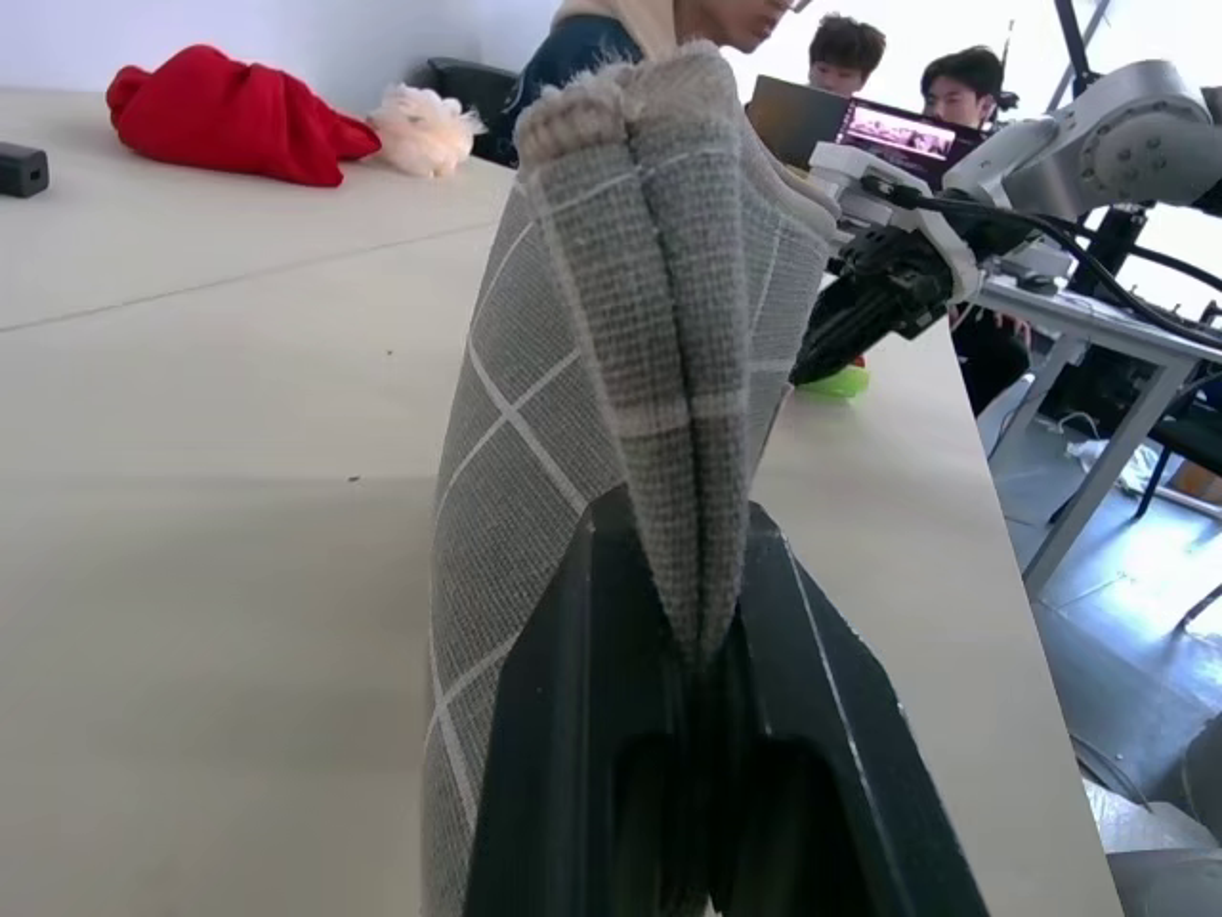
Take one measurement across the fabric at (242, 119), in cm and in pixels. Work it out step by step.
True size: about 7.3 cm
Endpoints: (235, 171), (251, 65)
Size in the image = sqrt((251 - 235)^2 + (171 - 65)^2) = 107 px
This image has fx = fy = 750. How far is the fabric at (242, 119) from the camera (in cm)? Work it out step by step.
Distance from the camera = focal length * true size / size in the image = 750 * 7.3 / 107 = 51.2 cm
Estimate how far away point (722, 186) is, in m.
0.063
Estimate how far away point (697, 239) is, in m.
0.062
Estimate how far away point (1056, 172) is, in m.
0.369
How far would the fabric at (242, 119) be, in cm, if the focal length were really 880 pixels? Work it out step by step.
Distance from the camera = focal length * true size / size in the image = 880 * 7.3 / 107 = 60.0 cm
